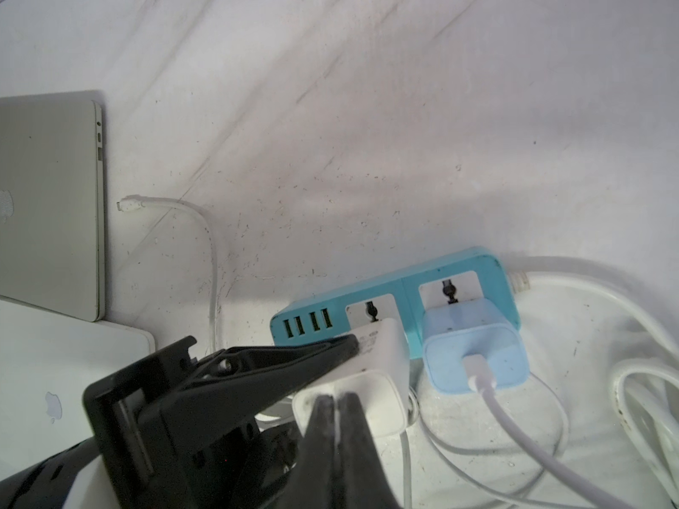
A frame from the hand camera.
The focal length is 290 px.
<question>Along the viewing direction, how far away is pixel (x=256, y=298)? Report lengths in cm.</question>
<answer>25.0 centimeters</answer>
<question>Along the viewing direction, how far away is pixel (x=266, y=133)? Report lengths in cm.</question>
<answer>23.2 centimeters</answer>
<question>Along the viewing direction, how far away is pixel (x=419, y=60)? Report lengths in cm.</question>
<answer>19.3 centimeters</answer>
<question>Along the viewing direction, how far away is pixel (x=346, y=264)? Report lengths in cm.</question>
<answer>22.2 centimeters</answer>
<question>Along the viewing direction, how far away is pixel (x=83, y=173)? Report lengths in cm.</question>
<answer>28.7 centimeters</answer>
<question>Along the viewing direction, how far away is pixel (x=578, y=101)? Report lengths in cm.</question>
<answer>16.9 centimeters</answer>
